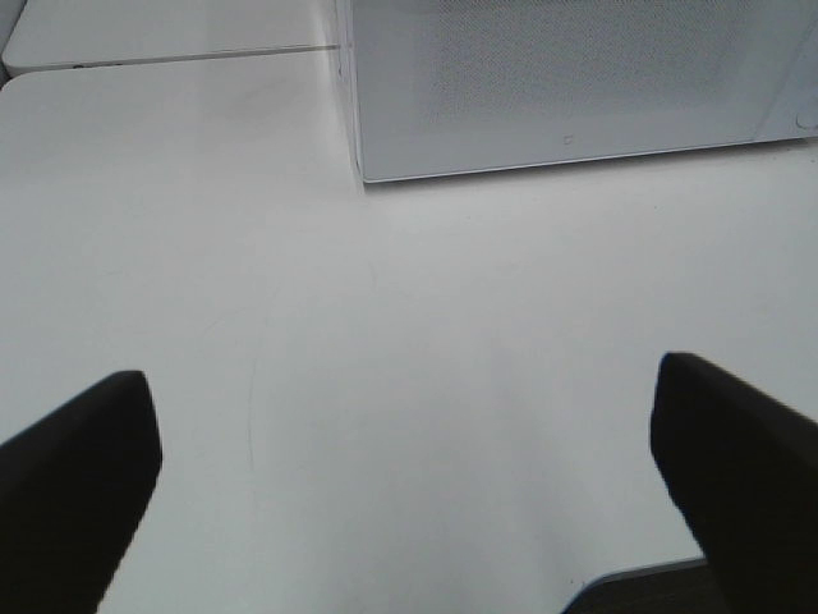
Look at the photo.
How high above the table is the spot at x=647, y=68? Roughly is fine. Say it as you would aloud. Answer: four inches
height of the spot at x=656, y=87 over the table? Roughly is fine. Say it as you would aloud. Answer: three inches
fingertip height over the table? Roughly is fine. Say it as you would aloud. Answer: ten inches
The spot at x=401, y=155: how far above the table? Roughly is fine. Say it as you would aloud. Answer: two inches
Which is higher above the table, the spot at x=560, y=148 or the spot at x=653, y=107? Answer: the spot at x=653, y=107
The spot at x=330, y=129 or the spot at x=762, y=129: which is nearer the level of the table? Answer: the spot at x=330, y=129
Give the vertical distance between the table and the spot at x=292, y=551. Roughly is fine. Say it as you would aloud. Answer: zero inches
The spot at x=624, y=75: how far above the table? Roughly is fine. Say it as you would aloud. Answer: four inches
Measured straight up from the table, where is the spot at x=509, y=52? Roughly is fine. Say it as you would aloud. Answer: five inches
